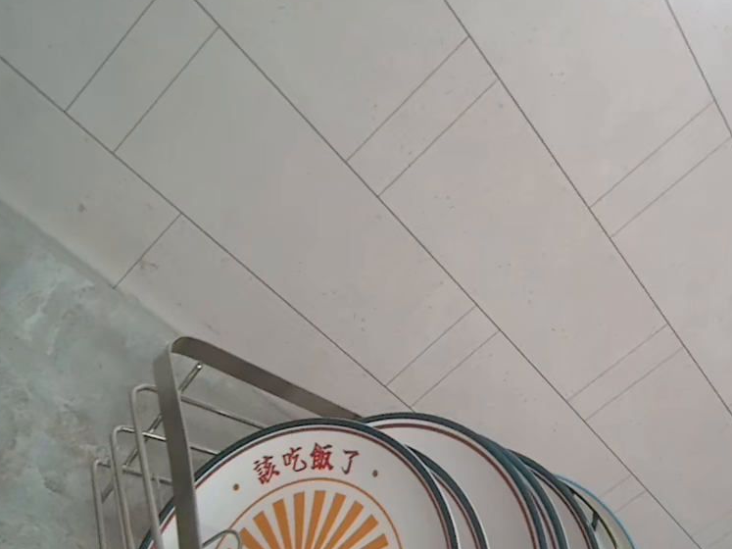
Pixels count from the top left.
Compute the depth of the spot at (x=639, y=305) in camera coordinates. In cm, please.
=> 63.5 cm
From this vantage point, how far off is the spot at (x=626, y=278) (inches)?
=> 24.5 in
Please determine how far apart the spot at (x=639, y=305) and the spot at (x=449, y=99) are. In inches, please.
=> 10.8 in
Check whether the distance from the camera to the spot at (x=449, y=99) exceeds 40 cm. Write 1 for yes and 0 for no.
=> 1
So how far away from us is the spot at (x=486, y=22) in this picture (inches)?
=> 20.6 in
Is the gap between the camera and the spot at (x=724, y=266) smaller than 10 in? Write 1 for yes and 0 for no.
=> 0
